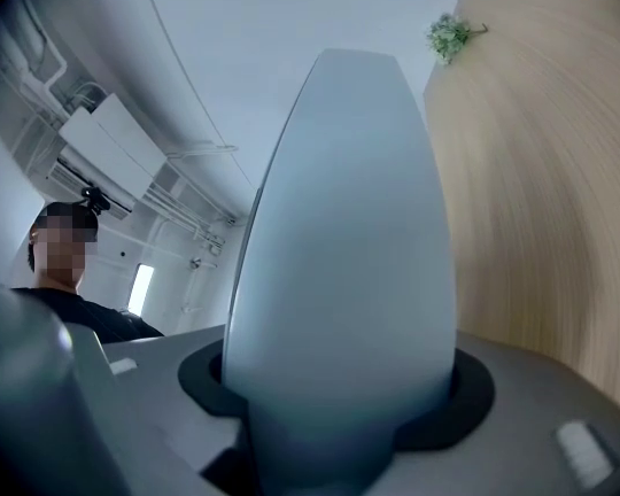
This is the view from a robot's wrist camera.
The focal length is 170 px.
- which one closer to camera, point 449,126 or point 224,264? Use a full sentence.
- Out of point 449,126 and point 224,264, closest to the camera is point 449,126.
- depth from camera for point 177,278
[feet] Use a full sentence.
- The depth of point 177,278 is 9.0 ft.
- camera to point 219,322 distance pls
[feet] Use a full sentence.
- The camera is separated from point 219,322 by 10.1 ft.
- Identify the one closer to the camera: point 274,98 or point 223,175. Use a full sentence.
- Of point 274,98 and point 223,175, the lower depth value goes to point 274,98.
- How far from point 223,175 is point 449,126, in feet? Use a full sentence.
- Taking depth into account, point 449,126 and point 223,175 are 8.1 ft apart.
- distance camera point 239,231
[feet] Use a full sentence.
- The camera is separated from point 239,231 by 12.0 ft.
